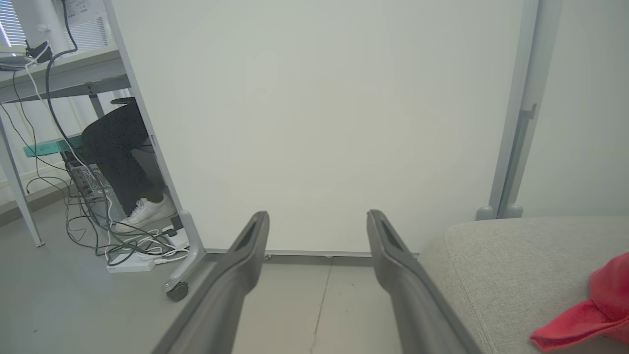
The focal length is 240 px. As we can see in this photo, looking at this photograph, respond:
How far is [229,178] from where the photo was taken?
759mm

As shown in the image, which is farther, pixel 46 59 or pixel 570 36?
pixel 46 59

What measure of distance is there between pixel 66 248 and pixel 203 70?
127.6 centimetres

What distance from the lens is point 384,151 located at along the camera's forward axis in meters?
0.647

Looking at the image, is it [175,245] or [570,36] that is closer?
[570,36]

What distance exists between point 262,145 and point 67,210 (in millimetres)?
1933

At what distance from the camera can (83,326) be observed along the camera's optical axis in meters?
0.729

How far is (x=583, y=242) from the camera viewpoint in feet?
1.013

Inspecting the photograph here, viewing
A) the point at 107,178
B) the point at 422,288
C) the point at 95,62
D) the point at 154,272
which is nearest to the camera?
the point at 422,288

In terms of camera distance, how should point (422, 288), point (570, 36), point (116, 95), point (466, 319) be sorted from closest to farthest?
1. point (422, 288)
2. point (466, 319)
3. point (570, 36)
4. point (116, 95)

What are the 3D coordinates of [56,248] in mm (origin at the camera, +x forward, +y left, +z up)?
(1201, 1337, -267)

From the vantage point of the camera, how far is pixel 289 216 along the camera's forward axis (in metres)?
0.788

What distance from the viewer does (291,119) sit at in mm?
648

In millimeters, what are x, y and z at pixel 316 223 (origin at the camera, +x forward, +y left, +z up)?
(782, -6, -86)

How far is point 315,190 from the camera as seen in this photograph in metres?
0.730

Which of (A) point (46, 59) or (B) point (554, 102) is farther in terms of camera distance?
(A) point (46, 59)

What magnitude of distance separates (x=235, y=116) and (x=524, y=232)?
0.679 metres

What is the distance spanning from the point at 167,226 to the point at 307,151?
41.52 inches

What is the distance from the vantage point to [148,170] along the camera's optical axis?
4.440 ft

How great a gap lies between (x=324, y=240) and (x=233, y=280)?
74.3 cm

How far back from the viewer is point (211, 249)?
0.913 m

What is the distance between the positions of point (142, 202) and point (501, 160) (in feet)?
5.253

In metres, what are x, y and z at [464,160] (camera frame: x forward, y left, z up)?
(0.623, -0.390, 0.096)
